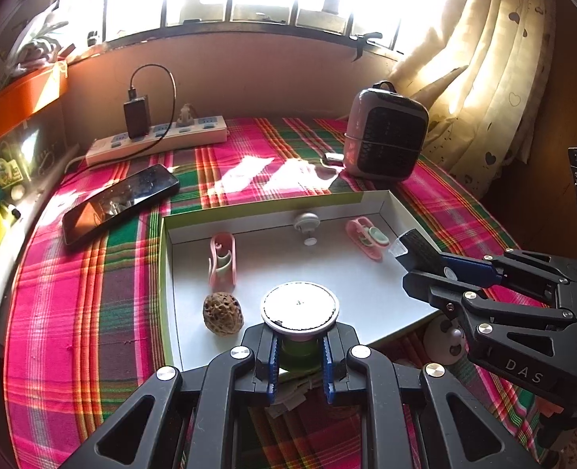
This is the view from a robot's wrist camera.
Question: Ranking the white knob at column 307, row 225 and the round white lid at column 299, row 308 by distance from the camera, which comes out farther?
Answer: The white knob.

Question: In this picture, how far from the camera is the shallow white box at column 259, row 210? A rough figure will do. Write numbers in words.
Answer: Twenty-two centimetres.

Question: In this picture, how far from the camera is the walnut at column 223, row 313? A rough figure will do. Write numbers in words.
Answer: Fourteen centimetres.

